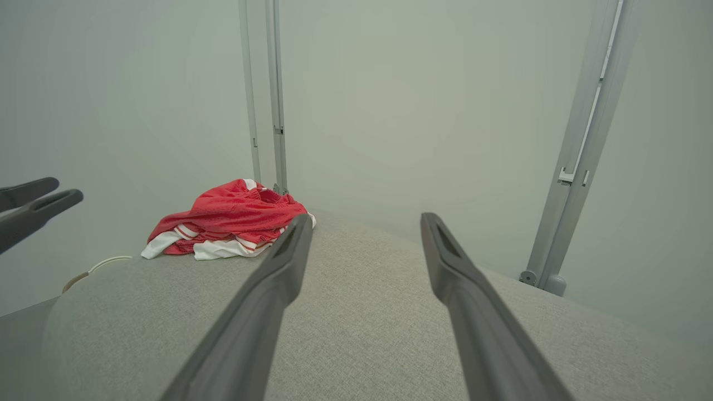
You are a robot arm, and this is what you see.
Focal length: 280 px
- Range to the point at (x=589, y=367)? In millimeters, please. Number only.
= 272
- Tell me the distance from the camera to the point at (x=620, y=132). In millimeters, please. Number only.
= 520
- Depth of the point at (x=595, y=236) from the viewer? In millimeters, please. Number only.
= 584
